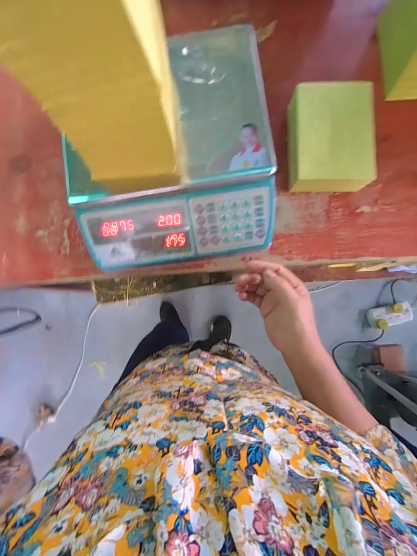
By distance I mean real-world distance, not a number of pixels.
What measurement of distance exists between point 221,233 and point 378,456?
31.4 centimetres

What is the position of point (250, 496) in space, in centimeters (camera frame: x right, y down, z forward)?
(2.5, 13.2, 15.3)

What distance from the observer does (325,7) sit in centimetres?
48.5

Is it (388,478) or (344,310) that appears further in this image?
(344,310)

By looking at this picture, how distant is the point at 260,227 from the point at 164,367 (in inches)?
9.83

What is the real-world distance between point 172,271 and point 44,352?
3.670ft

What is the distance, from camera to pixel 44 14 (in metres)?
0.181

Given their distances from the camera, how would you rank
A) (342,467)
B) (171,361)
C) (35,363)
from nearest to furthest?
(342,467) < (171,361) < (35,363)

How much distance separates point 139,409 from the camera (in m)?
0.229

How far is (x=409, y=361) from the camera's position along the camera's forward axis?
1.322 metres

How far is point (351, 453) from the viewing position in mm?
207

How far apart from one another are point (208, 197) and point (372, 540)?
37.0 centimetres

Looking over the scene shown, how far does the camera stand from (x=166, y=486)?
147mm

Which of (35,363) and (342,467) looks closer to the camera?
(342,467)

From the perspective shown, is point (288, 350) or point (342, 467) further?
point (288, 350)

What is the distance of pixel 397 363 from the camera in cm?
108.9

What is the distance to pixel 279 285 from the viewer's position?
0.331m

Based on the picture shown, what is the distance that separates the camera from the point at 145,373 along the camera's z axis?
0.318m

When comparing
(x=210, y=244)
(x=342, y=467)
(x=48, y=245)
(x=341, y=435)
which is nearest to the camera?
(x=342, y=467)

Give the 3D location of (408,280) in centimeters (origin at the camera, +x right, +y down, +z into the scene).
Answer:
(100.2, 1.0, 127.2)

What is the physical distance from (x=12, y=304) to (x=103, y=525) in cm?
128.9

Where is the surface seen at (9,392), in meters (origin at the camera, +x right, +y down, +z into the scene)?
(-0.850, 0.489, 1.085)
